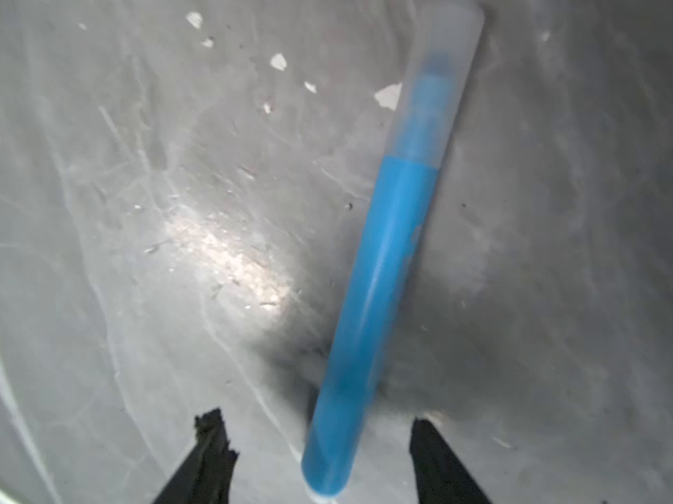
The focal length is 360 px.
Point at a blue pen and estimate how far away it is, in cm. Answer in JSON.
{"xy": [381, 257], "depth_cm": 9.2}
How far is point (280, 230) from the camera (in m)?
0.110
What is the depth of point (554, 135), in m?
0.095
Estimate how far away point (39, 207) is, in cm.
12.0
